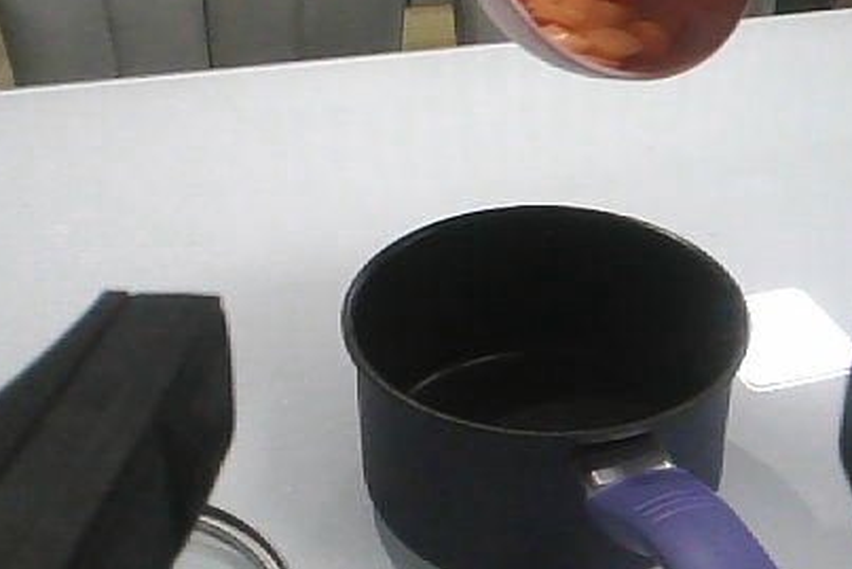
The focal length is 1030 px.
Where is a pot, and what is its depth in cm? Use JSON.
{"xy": [548, 350], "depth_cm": 53.0}
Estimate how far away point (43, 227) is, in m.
0.659
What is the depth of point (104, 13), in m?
1.267
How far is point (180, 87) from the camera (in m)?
0.878
